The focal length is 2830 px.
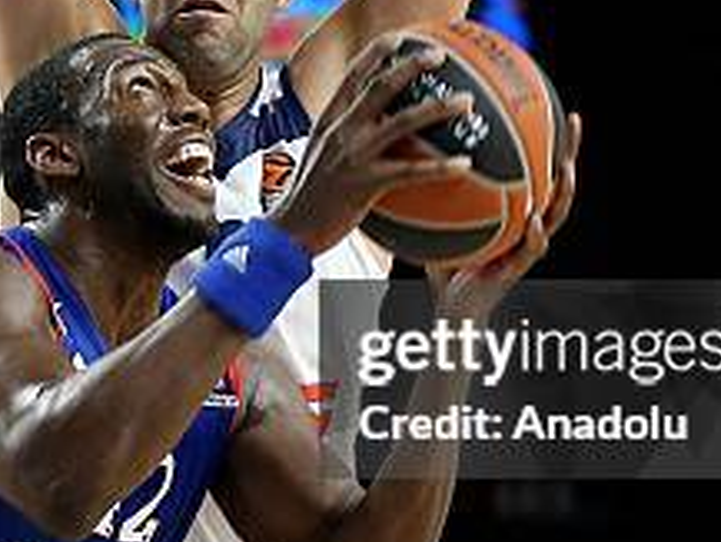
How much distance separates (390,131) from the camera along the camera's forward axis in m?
3.24

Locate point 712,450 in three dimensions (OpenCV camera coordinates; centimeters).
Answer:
(204, 104, 1674)

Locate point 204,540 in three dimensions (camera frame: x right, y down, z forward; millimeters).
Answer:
(-258, 445, 4700)

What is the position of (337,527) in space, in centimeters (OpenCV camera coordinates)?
(-3, 36, 406)

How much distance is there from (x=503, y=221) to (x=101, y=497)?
0.59m

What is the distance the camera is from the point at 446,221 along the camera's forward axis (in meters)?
3.48

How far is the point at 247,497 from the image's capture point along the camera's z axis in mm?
4162

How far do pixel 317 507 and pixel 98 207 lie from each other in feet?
1.77

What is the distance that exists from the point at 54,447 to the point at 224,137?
159cm

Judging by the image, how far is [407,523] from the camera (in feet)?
13.0

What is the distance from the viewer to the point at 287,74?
5097 mm

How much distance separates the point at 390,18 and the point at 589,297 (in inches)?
481

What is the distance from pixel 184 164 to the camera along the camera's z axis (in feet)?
13.0

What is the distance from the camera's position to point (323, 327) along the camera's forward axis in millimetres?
5192

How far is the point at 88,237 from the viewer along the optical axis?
400cm

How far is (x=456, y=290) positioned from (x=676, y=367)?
12126 millimetres

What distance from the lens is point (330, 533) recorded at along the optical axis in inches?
160
